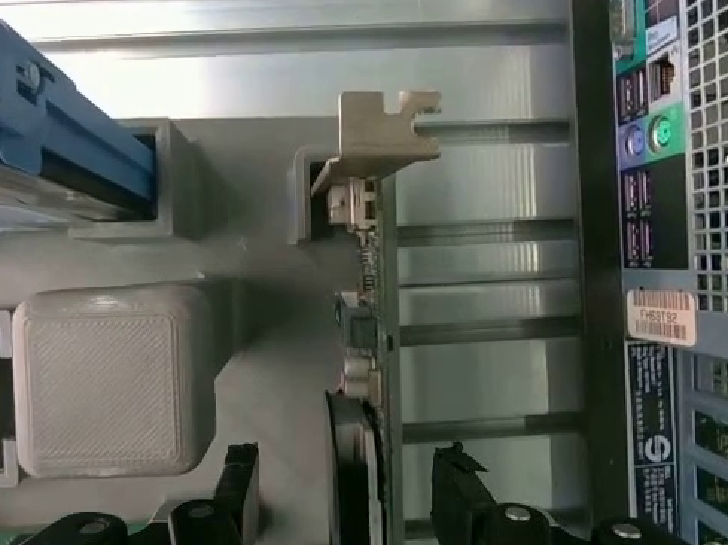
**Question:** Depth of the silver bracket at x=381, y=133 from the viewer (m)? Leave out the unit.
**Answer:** 0.109

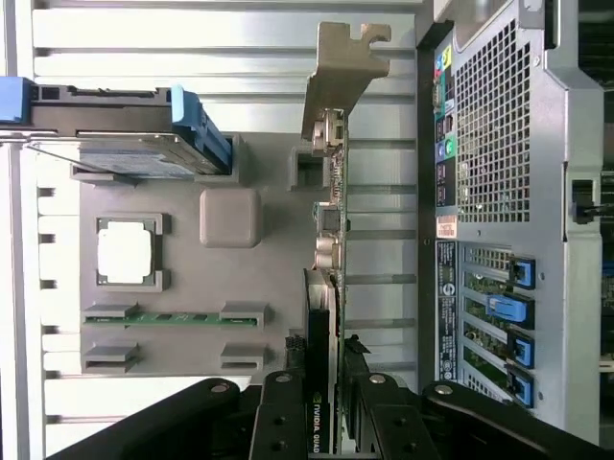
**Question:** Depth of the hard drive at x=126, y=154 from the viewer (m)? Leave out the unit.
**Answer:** 0.212

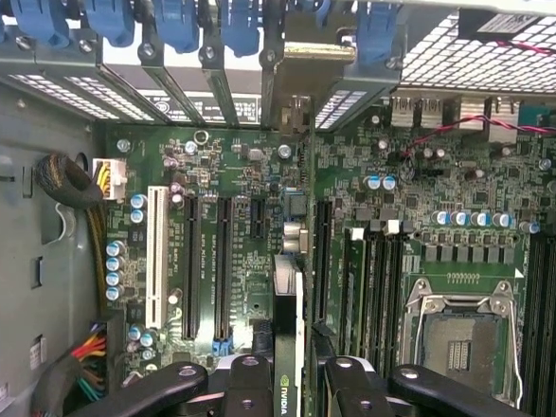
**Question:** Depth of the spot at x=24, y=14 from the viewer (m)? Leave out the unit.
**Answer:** 0.108

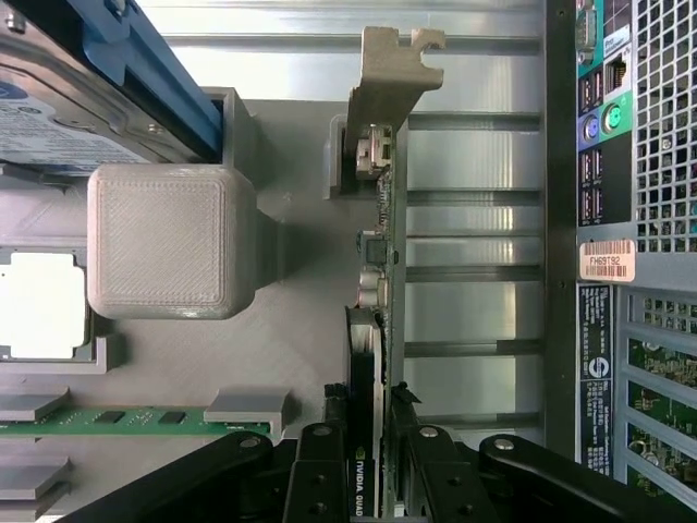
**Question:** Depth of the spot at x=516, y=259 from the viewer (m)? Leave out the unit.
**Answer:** 0.227

